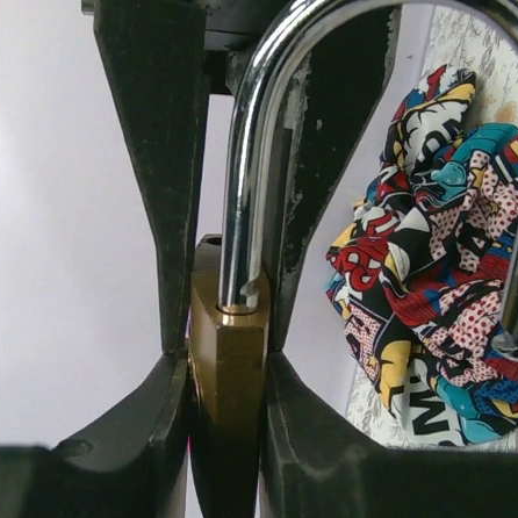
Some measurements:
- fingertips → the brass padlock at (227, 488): 1.9 inches.
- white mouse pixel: No white mouse visible.
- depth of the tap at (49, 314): Not in the image.
